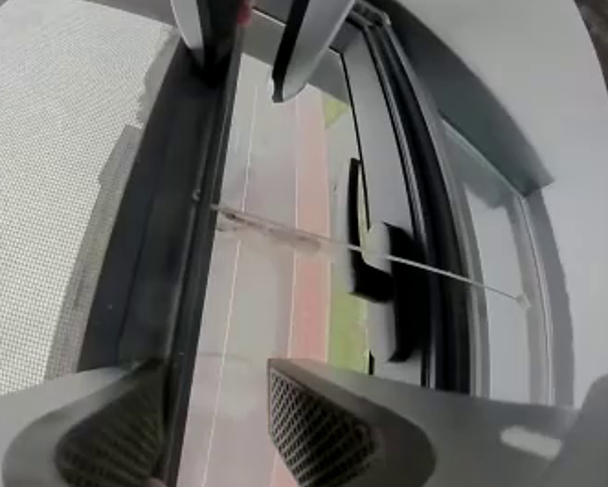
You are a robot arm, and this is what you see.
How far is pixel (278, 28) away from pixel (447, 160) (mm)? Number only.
291

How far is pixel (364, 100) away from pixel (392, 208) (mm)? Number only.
152

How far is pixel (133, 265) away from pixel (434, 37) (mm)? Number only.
575

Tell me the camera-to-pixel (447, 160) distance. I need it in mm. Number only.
275

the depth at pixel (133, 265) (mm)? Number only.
99

